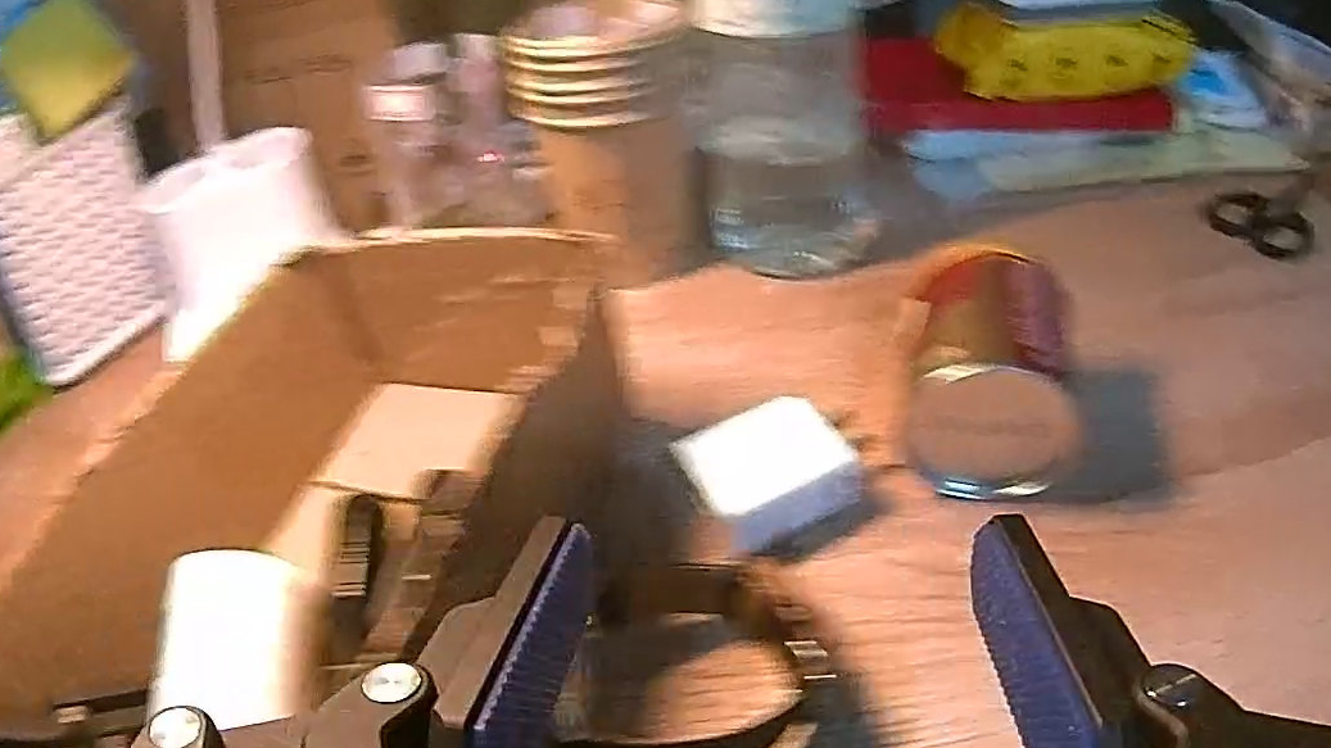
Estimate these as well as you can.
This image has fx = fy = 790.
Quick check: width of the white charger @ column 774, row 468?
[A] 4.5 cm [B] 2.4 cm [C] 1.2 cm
[A]
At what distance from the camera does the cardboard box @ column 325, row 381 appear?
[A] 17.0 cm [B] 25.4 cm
[B]
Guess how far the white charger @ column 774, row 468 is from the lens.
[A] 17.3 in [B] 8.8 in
[B]
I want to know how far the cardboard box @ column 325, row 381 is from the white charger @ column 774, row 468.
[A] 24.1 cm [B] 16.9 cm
[B]
